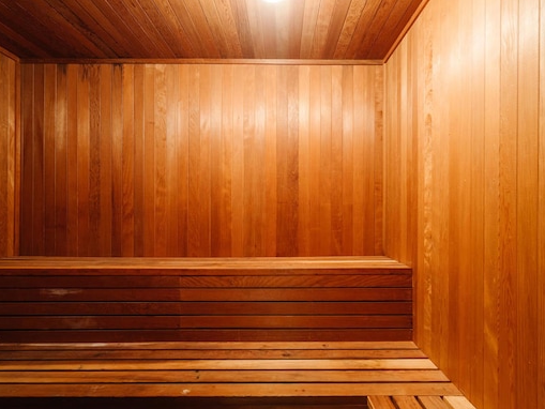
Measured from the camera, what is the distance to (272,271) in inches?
94.7

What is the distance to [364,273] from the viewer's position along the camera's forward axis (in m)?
2.37

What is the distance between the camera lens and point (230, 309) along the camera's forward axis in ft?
7.88

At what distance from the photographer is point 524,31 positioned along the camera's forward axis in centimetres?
120

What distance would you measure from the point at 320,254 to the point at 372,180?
865 mm

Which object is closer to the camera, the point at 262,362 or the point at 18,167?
the point at 262,362

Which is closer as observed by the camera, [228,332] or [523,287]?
[523,287]

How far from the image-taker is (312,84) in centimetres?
307

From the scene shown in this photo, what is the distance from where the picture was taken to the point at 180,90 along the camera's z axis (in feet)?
10.3

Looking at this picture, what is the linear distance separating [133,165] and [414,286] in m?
2.70

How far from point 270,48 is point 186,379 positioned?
2647 mm

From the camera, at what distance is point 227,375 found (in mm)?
1916

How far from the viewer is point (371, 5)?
221 centimetres

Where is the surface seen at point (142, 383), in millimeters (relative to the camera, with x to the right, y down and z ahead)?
(-739, 1030, 1849)

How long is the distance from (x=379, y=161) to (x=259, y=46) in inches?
59.3

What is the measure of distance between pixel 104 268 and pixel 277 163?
170 centimetres

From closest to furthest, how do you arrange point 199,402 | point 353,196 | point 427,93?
point 199,402 < point 427,93 < point 353,196

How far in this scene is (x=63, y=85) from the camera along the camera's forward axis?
319 cm

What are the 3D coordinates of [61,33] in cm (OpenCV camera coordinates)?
(-172, -139, 272)

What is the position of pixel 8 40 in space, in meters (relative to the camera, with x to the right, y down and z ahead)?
(-2.26, -1.41, 2.87)

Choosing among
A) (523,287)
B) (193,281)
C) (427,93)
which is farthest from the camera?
(193,281)

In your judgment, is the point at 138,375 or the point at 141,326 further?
the point at 141,326

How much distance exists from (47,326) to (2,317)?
332mm
